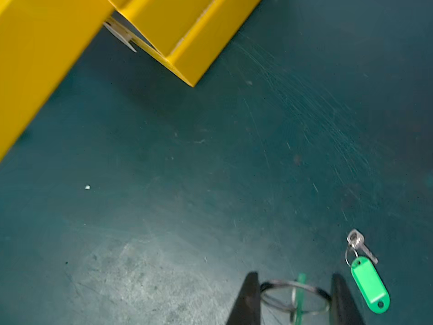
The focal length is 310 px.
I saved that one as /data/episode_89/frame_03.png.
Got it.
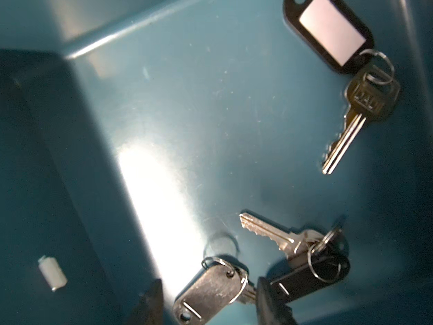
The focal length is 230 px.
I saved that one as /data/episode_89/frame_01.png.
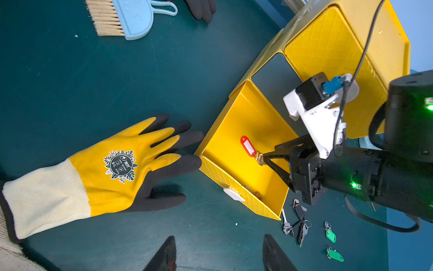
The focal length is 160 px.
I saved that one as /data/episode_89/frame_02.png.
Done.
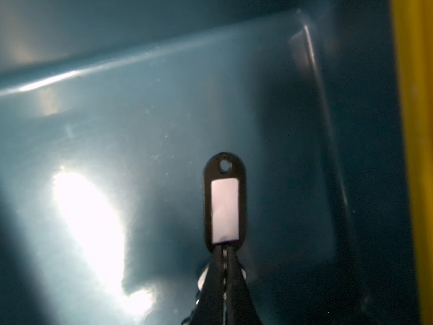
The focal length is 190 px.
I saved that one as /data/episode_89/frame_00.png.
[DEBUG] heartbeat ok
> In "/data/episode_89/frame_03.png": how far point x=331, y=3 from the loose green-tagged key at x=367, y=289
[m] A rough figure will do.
Best guess: 0.31 meters.
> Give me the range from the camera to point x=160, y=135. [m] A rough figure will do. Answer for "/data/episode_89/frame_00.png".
Roughly 0.09 meters from the viewpoint.
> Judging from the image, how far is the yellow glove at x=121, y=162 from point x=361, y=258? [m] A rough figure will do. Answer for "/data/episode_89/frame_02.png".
Estimated: 0.69 meters.
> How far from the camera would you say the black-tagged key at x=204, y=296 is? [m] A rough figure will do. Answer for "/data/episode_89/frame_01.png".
The black-tagged key at x=204, y=296 sits about 0.13 meters away.
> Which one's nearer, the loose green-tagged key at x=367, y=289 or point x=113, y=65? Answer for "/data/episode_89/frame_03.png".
I'd say the loose green-tagged key at x=367, y=289.
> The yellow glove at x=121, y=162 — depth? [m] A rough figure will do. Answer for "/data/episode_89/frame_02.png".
0.22 meters or so.
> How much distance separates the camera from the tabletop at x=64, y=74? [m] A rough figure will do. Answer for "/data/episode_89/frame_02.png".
About 0.24 meters.
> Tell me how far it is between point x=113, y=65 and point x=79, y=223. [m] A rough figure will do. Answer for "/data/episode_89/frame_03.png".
Best guess: 0.18 meters.
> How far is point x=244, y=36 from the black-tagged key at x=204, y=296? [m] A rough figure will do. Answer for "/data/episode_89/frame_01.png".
0.13 meters or so.
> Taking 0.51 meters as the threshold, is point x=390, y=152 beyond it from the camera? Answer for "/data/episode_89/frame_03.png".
no
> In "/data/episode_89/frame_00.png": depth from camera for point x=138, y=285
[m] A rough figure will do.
Around 0.10 meters.
